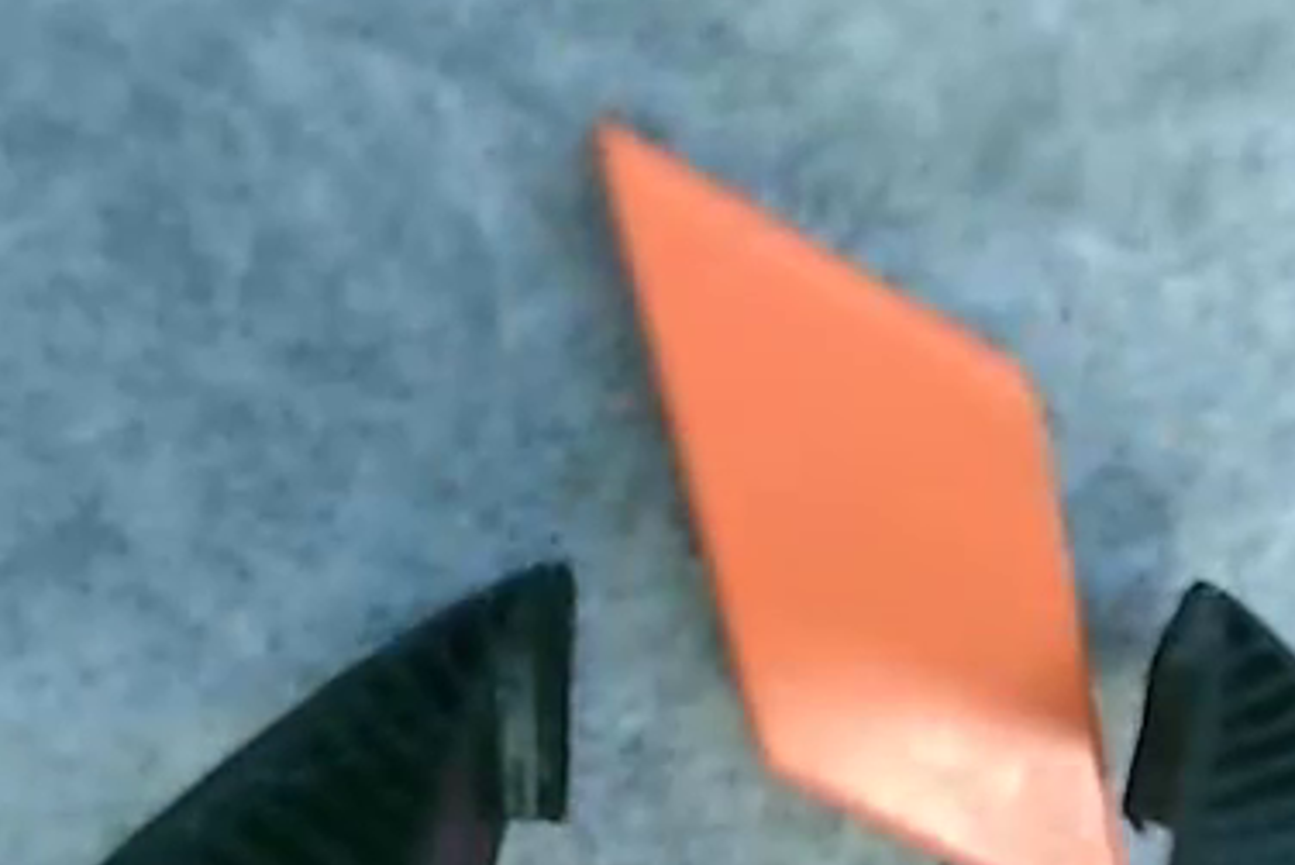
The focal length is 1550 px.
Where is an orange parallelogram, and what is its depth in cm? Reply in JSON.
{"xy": [866, 477], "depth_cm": 10.7}
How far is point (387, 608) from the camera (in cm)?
11.4
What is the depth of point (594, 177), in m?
0.11
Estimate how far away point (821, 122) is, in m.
0.11
